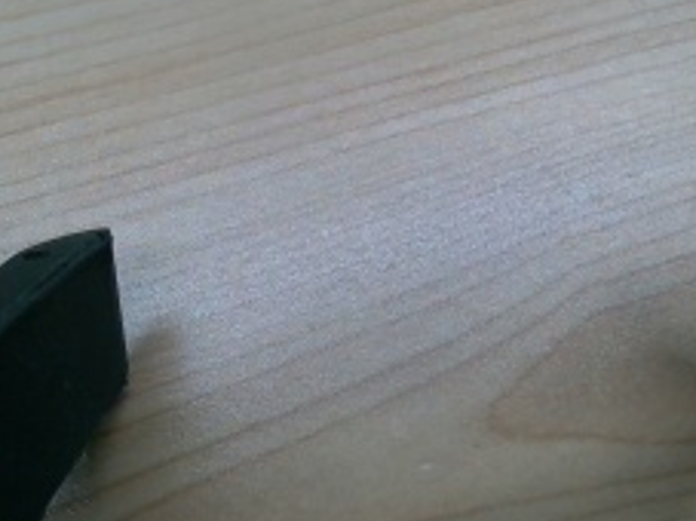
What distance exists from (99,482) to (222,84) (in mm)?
71

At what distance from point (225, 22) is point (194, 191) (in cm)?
3.8

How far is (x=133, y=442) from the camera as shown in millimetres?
96

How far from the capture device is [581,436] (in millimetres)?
97

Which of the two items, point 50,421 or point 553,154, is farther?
point 553,154

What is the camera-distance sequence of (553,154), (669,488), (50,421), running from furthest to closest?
1. (553,154)
2. (669,488)
3. (50,421)

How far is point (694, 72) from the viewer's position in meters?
0.125

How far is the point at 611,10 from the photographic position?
131 mm

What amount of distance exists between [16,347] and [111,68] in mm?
73

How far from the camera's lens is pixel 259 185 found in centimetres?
11.3

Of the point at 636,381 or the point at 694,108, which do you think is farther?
the point at 694,108

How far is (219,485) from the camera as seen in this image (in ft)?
0.309

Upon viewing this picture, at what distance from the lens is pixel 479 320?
104 mm

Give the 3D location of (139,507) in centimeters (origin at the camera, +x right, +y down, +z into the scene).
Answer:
(-2.9, 3.4, 9.3)

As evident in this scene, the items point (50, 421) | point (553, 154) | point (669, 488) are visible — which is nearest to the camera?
point (50, 421)

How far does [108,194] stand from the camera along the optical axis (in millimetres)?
112

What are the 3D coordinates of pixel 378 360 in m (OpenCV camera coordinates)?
(0.005, 0.015, 0.102)

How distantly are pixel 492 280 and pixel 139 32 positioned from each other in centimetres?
8.2

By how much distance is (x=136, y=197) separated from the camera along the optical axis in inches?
4.42

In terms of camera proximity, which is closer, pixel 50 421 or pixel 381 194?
pixel 50 421

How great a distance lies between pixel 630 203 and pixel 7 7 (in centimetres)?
12.4

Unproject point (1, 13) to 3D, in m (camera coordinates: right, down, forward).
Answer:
(-0.069, -0.049, 0.128)

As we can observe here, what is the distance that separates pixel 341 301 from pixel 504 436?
0.102 ft
